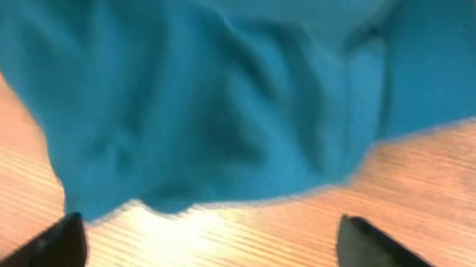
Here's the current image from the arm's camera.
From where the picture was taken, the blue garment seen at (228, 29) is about 6.6 in away.
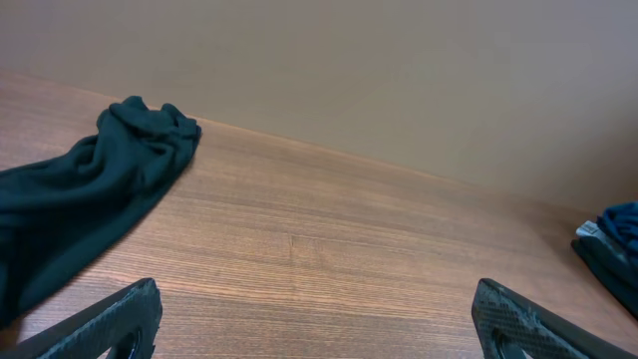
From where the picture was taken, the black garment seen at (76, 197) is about 10.8 in away.
